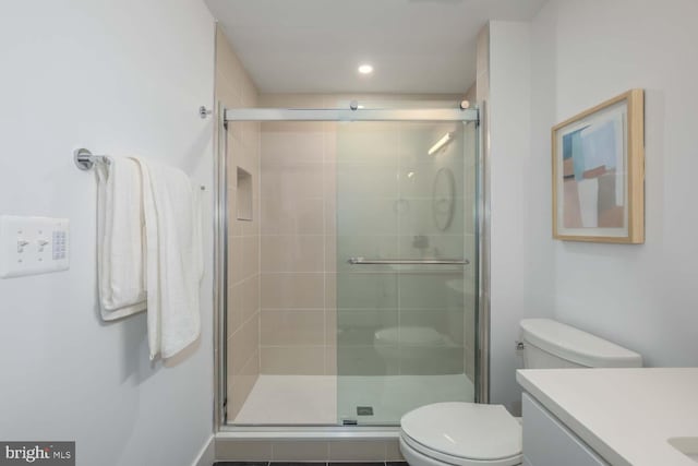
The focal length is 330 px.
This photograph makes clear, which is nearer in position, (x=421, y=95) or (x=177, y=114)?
(x=177, y=114)

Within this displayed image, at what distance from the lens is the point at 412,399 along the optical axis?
1.91 m

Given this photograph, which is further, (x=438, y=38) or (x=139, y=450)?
(x=438, y=38)

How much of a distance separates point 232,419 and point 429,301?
133 cm

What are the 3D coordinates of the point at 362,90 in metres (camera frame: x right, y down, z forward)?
(0.11, -1.13, 2.57)

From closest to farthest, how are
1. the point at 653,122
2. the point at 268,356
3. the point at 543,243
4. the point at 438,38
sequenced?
the point at 653,122 → the point at 543,243 → the point at 438,38 → the point at 268,356

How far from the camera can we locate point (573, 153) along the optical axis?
138 centimetres

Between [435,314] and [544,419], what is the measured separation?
127cm

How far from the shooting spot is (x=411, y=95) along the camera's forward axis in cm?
264

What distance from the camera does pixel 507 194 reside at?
5.74 ft

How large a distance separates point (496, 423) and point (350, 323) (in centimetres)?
96

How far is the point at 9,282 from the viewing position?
2.15 ft

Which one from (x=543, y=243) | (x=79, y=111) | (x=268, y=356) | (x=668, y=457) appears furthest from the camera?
(x=268, y=356)

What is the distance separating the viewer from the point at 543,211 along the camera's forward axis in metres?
1.60

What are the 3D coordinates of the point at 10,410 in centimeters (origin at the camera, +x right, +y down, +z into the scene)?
(-69, 36, 66)

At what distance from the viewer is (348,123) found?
1.96 meters

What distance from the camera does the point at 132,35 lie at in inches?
40.8

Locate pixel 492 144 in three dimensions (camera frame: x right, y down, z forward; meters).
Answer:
(0.77, -0.48, 1.75)

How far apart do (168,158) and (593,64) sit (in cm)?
172

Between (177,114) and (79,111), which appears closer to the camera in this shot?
(79,111)

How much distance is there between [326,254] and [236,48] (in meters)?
1.49

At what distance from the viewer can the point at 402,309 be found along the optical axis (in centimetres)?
202

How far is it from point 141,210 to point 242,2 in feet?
4.04
